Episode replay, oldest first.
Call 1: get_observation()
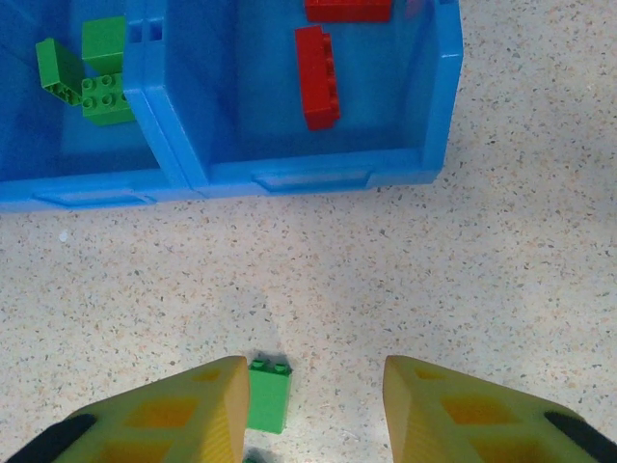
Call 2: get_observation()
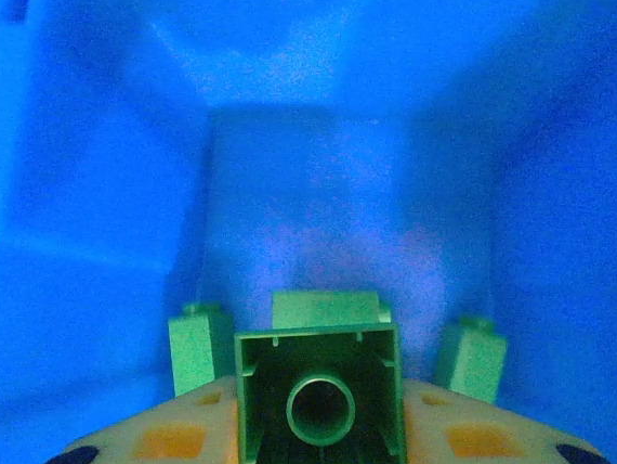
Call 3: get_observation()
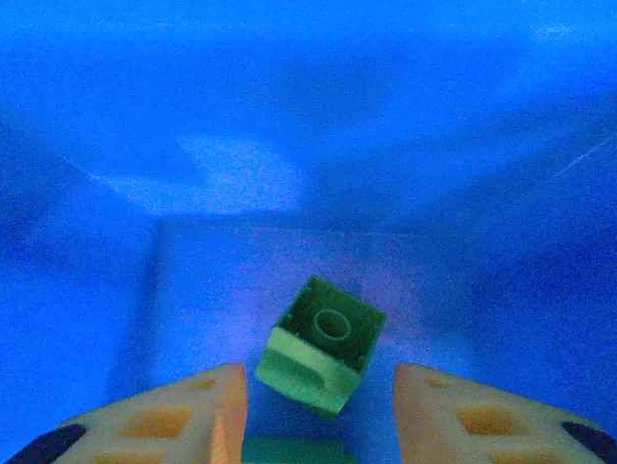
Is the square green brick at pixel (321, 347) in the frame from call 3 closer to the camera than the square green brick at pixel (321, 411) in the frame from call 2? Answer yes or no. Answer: no
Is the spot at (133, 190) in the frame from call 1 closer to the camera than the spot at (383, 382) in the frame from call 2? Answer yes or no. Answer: no
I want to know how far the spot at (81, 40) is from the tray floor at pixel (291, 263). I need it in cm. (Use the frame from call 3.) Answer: 10.5 cm
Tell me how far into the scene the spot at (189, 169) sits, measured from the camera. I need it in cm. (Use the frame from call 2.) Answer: 18.0 cm
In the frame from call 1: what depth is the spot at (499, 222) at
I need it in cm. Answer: 26.1 cm
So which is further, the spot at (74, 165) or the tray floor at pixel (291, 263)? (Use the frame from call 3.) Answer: the tray floor at pixel (291, 263)
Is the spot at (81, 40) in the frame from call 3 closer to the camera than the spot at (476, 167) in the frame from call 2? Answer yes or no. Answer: yes
